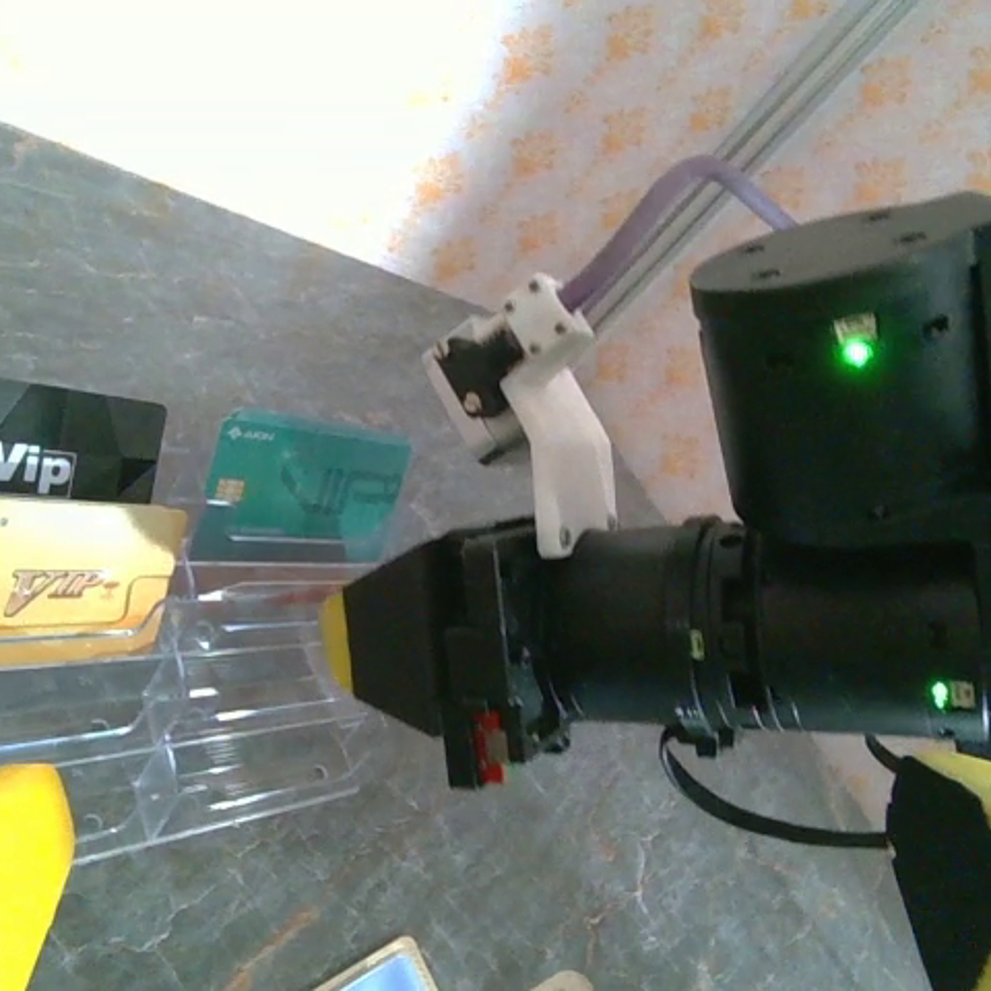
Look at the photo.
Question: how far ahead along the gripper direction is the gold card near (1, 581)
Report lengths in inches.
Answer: Approximately 5.2 in.

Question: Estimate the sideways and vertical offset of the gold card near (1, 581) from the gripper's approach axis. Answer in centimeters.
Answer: 14.2 cm left / 5.3 cm down.

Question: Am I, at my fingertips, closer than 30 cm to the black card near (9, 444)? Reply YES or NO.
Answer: YES.

